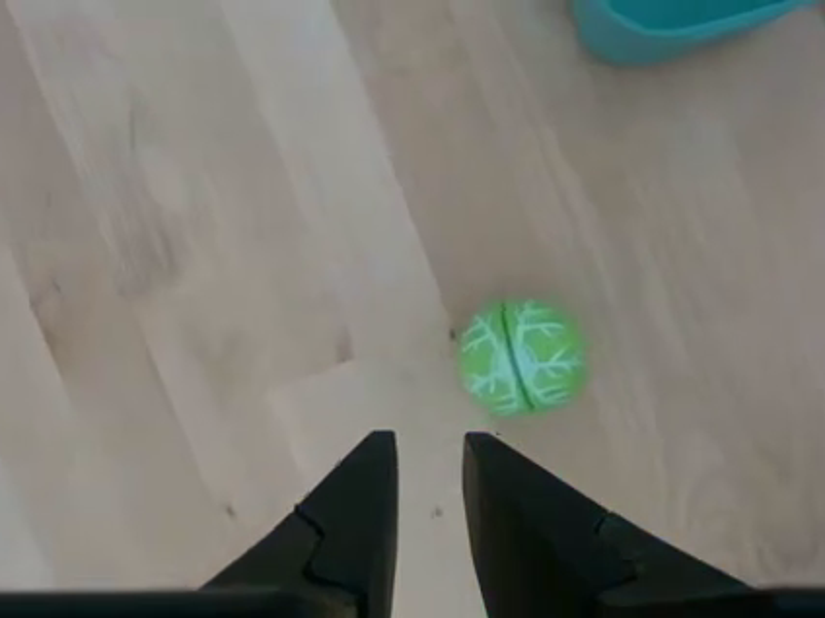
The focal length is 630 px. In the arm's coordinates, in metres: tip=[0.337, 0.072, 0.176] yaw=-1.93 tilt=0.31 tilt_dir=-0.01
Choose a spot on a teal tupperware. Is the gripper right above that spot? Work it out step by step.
Teal tupperware: pixel (637, 32)
Going straight down, the gripper lands at: (444, 375)
Offset right in the picture ≈ 0.066 m
Offset up in the picture ≈ 0.124 m
Picture right, in the arm's axes = (cos(yaw), sin(yaw)) = (cos(-1.93), sin(-1.93)) = (-0.352, -0.936)
Picture up, in the arm's axes = (-sin(yaw), cos(yaw)) = (0.936, -0.352)
Move = offset right * picture right + offset up * picture up = 0.066 * (-0.352, -0.936) + 0.124 * (0.936, -0.352) = (0.093, -0.105) m
Target = tip + move = (0.337, 0.072) + (0.093, -0.105) = (0.430, -0.033) m
Length of the move = sqrt(0.093^2 + (-0.105)^2) = 0.140 m
Lined up (within 0.02 m)? 0.140 >= 0.02, so no
